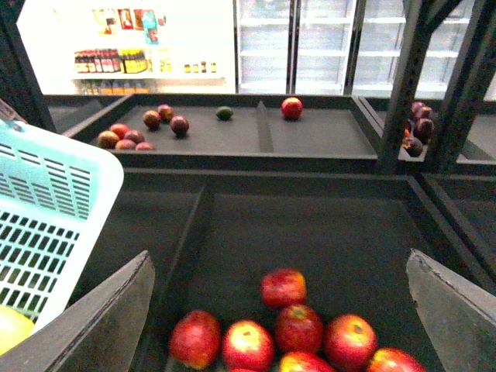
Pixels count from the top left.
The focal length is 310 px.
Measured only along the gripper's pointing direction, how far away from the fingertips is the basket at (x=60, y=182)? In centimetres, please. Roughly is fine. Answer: 29 cm
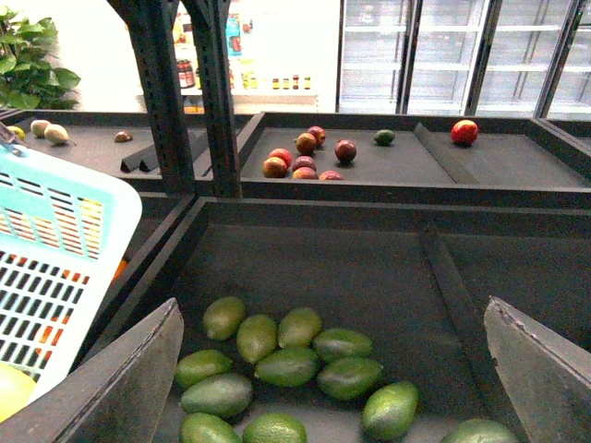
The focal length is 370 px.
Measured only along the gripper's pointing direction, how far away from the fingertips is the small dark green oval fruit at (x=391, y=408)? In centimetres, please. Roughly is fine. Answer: 21 cm
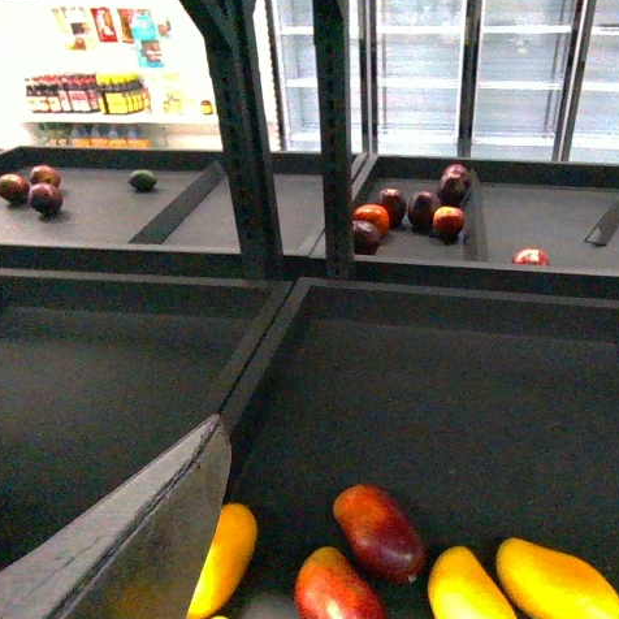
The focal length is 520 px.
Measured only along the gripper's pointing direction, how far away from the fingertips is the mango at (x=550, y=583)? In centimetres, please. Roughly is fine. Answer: 20 cm
